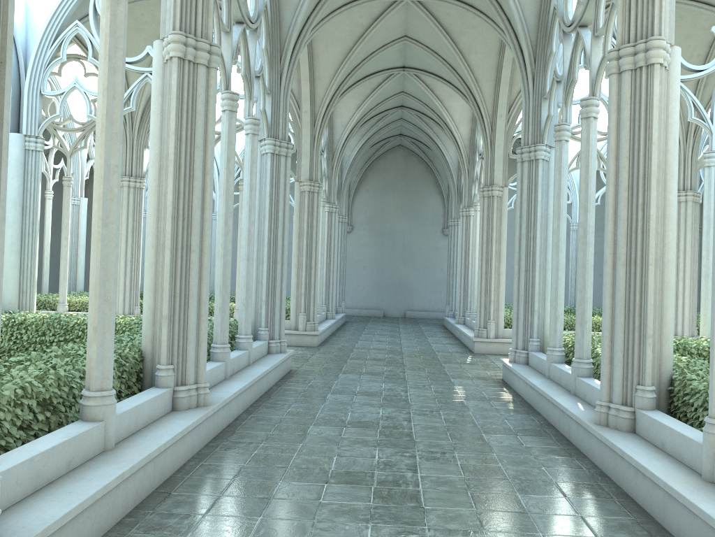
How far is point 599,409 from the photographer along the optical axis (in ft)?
20.0

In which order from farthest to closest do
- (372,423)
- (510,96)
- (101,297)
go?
1. (510,96)
2. (372,423)
3. (101,297)

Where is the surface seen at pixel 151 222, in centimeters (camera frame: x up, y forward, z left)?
(46, 628, 208)

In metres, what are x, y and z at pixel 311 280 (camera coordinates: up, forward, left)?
(-0.30, 15.42, 1.16)

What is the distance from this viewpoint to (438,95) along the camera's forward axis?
18681mm

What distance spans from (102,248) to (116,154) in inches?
28.6

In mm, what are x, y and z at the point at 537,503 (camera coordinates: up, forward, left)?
(-1839, 4846, -1407)

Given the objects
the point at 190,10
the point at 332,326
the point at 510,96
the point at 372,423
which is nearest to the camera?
the point at 190,10

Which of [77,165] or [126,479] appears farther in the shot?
[77,165]

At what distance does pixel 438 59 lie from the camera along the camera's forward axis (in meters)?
15.5

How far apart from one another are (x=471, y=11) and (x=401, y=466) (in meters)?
9.34

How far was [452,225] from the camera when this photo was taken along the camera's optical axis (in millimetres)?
23311

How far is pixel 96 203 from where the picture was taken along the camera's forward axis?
4696 mm

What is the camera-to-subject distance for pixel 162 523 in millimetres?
4221

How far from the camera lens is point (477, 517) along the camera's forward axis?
4.53 metres

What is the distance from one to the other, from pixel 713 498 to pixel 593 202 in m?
4.43

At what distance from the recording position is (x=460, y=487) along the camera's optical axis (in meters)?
5.16

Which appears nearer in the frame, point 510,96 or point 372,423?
point 372,423

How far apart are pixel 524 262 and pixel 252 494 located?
7.08 metres

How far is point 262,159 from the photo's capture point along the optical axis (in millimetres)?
10858

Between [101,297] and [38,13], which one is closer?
[101,297]

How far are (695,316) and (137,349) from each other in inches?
535

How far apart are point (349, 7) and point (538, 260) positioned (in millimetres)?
6165
